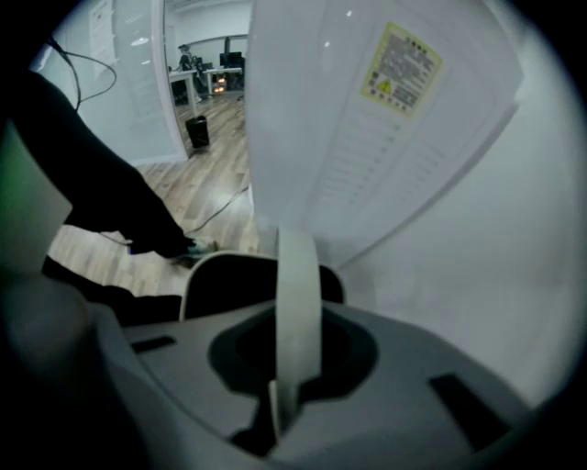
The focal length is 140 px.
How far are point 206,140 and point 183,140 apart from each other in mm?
261

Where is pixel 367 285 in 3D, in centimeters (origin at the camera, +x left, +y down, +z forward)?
(-18.4, 13.6, 31.6)

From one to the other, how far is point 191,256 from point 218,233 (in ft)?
0.613

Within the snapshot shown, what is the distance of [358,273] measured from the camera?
1.193 feet

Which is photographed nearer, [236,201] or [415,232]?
[415,232]

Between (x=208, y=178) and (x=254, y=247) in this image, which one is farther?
(x=208, y=178)

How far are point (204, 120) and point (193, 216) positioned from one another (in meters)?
0.917

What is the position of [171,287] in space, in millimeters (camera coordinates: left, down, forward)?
(628, 279, 535)

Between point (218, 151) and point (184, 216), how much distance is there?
0.712m

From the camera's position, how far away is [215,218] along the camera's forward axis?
0.735m

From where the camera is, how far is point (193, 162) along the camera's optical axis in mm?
945

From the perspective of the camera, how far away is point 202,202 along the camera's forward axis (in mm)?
770

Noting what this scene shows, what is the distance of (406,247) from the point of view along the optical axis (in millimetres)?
222

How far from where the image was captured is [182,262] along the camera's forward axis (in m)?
0.601

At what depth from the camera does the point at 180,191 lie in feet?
2.587

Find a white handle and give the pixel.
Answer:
(298, 295)

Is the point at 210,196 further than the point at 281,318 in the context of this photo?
Yes

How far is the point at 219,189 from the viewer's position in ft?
2.729
